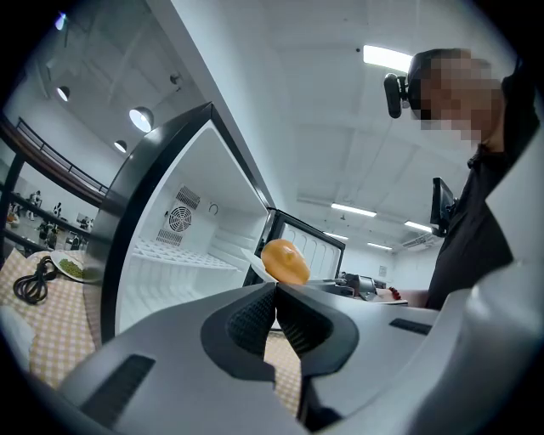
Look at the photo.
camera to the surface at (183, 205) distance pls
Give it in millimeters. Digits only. 362
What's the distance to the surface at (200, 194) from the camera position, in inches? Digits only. 16.6
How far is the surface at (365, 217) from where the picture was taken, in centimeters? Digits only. 440.4
